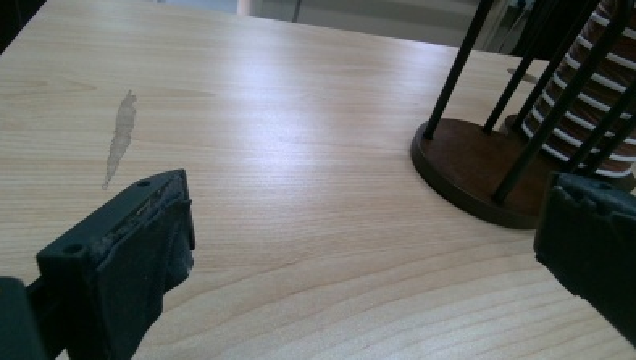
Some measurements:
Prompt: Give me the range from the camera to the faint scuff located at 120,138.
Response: That's 7.4 inches.

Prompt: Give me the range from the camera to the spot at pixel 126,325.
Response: That's 2.6 inches.

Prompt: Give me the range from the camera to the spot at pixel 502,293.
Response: That's 6.4 inches.

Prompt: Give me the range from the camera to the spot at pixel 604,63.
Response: That's 8.5 inches.

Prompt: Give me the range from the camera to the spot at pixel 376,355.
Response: That's 5.0 inches.

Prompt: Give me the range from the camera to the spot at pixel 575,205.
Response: That's 3.0 inches.

